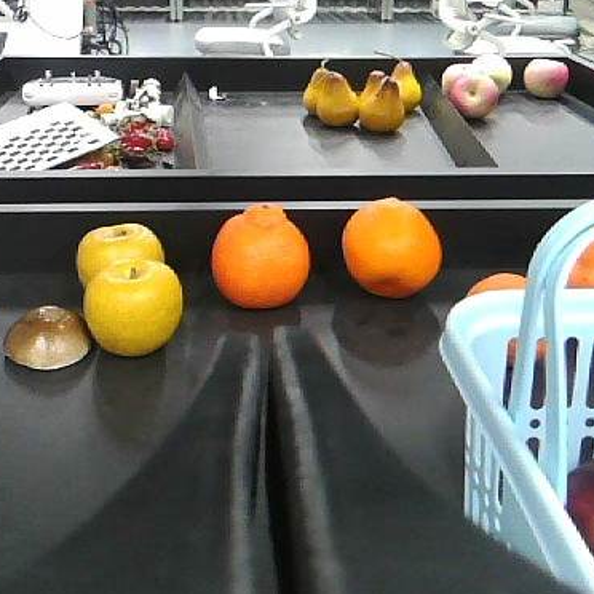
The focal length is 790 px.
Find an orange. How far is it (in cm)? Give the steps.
Location: (390, 243)
Edge pixels: (369, 205), (412, 292)
Size in the image = √((412 - 369)² + (292 - 205)²) = 97 px
True size ≈ 9.1 cm
Depth = focal length × true size / size in the image = 790 × 9.1 / 97 = 74.1 cm
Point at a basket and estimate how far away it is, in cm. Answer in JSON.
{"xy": [554, 412], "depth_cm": 32.8}
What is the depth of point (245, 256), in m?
0.708
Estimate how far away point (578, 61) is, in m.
1.545
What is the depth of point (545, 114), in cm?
142.5
